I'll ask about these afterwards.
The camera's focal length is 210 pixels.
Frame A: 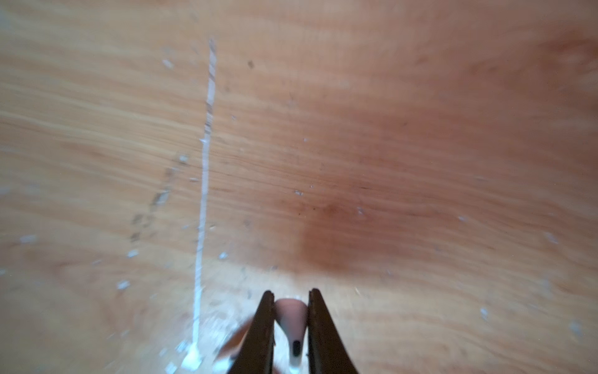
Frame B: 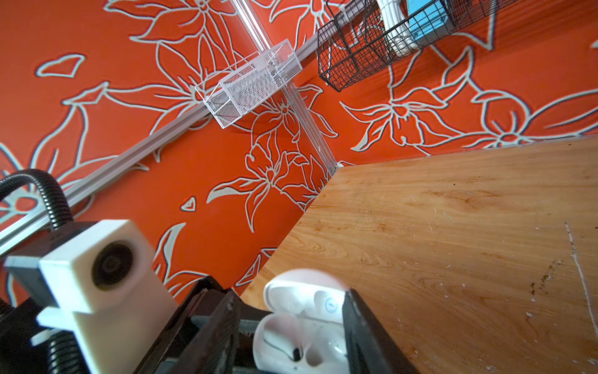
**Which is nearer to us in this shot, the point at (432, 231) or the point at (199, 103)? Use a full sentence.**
Between the point at (199, 103) and the point at (432, 231), the nearer to the camera turns out to be the point at (432, 231).

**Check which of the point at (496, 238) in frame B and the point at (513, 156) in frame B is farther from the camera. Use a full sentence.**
Comparing the point at (496, 238) in frame B with the point at (513, 156) in frame B, the object at greater depth is the point at (513, 156) in frame B.

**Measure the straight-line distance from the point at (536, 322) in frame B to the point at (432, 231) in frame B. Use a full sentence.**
The straight-line distance between the point at (536, 322) in frame B and the point at (432, 231) in frame B is 16.7 cm.

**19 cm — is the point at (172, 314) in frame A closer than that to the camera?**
Yes.

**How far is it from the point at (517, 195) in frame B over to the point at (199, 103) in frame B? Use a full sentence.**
The vector from the point at (517, 195) in frame B to the point at (199, 103) in frame B has a length of 70.3 cm.

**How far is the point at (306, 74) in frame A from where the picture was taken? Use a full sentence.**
The camera is separated from the point at (306, 74) in frame A by 12.2 cm.

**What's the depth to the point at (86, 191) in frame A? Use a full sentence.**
The camera depth at the point at (86, 191) in frame A is 12.5 cm.

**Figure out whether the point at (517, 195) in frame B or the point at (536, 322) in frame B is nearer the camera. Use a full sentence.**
Of the point at (536, 322) in frame B and the point at (517, 195) in frame B, the one in front from the camera's view is the point at (536, 322) in frame B.

